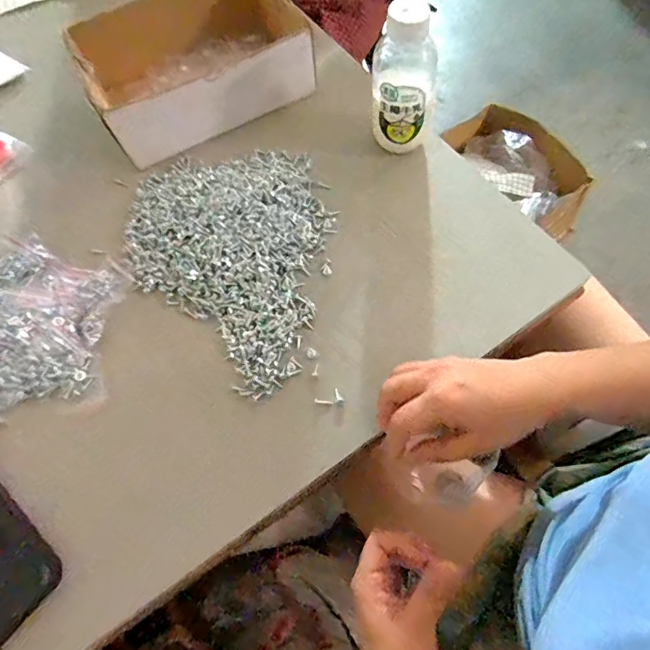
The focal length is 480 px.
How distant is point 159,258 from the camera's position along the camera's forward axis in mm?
519

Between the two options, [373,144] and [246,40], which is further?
[246,40]

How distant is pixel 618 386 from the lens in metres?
0.366

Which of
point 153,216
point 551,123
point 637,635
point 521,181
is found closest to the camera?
point 637,635

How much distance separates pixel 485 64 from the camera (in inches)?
70.03

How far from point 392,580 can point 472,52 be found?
1885 mm

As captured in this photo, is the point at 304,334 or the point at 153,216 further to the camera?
the point at 153,216

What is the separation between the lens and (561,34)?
1.502 metres

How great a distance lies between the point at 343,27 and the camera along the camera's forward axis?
3.317 feet

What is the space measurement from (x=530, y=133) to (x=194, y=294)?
87.1 cm

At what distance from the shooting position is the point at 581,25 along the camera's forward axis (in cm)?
146.1

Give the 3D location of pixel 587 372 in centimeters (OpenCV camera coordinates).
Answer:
(20.5, 3.7, 37.3)

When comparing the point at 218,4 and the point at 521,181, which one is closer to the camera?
the point at 218,4

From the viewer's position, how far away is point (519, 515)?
56.7 centimetres

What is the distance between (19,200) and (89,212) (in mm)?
92

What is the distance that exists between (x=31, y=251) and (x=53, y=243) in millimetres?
26

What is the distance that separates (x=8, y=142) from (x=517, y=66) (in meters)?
1.691

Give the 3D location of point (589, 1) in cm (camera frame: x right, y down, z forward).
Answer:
(77.3, -94.5, 134.4)

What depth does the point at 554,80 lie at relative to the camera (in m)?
1.648

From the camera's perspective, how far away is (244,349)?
1.549 ft

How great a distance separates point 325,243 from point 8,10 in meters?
0.689

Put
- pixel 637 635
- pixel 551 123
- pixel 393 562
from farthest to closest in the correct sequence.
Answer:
1. pixel 551 123
2. pixel 393 562
3. pixel 637 635

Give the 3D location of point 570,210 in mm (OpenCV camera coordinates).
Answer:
(523, -245, 1005)
